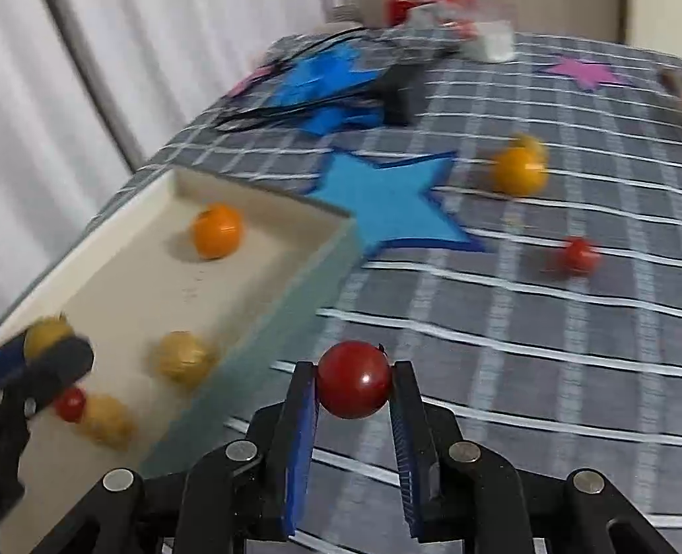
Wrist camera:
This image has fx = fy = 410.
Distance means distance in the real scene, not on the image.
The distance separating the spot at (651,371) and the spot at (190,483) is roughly 20.1 cm.
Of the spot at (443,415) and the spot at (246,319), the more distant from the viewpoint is the spot at (246,319).
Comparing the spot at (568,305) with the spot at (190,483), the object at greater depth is the spot at (568,305).
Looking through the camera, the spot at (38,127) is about 51.1 cm away.
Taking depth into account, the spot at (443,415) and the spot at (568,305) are 14.3 cm apart.
